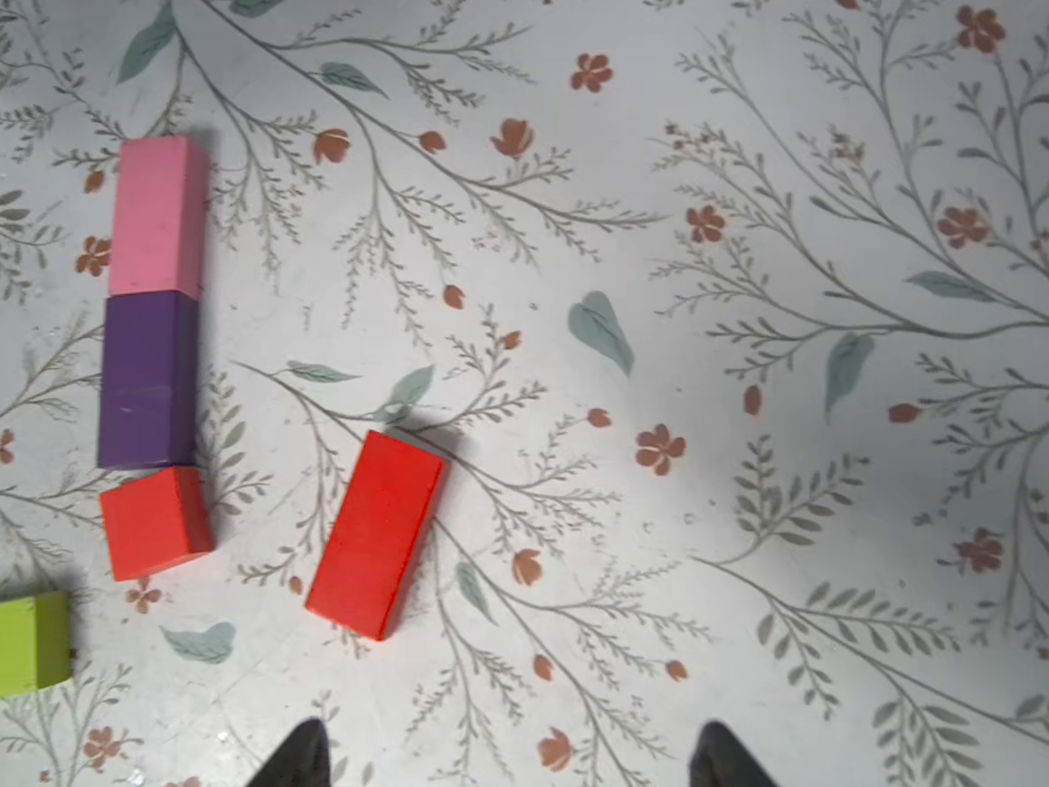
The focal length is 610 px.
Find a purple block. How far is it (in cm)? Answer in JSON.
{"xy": [153, 322], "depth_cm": 22.5}
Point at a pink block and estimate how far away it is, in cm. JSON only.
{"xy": [165, 167], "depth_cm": 23.5}
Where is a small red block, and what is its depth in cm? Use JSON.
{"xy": [400, 473], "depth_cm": 20.7}
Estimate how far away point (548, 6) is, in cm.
25.0
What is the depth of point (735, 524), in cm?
20.9
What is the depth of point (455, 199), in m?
0.24
